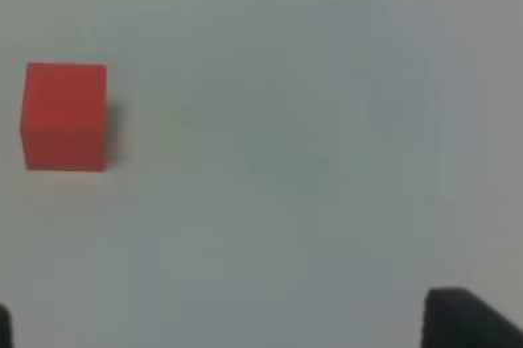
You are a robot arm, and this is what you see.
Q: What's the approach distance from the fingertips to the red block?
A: 25.8 centimetres
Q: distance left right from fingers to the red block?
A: 5.2 centimetres to the left
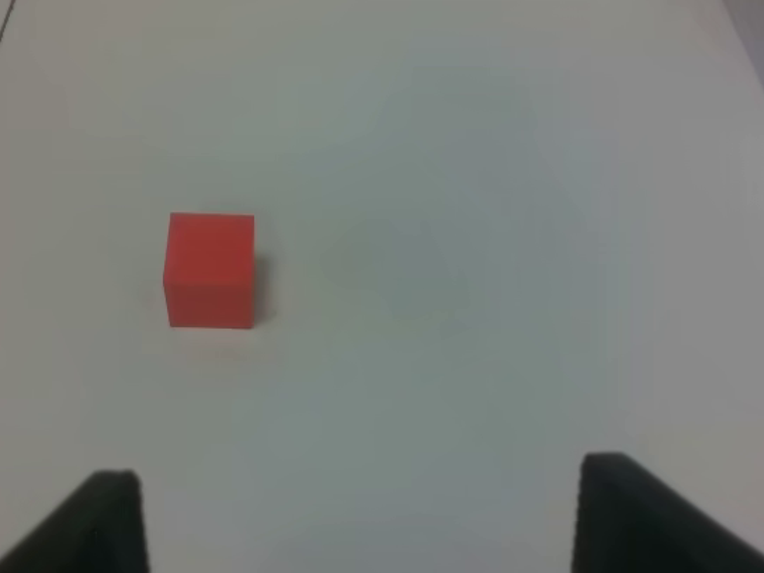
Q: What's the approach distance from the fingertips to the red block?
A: 25.8 centimetres
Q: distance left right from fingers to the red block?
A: 4.7 centimetres to the left
